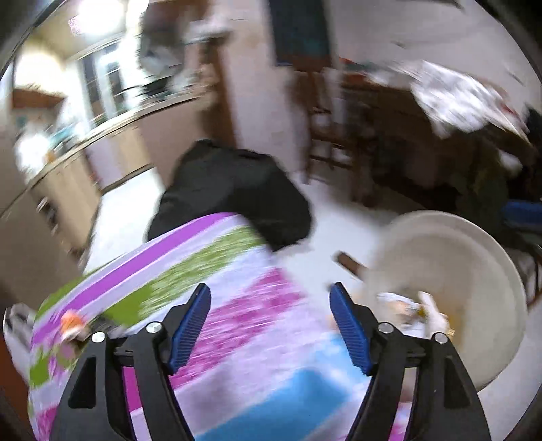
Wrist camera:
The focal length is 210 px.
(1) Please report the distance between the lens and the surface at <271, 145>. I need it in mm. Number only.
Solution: 1408
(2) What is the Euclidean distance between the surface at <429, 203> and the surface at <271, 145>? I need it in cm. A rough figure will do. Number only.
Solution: 110
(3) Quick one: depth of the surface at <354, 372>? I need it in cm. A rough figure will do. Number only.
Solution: 15
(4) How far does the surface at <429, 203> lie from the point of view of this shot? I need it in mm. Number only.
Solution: 832
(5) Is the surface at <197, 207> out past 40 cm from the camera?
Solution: yes
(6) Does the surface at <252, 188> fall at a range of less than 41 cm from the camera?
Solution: no
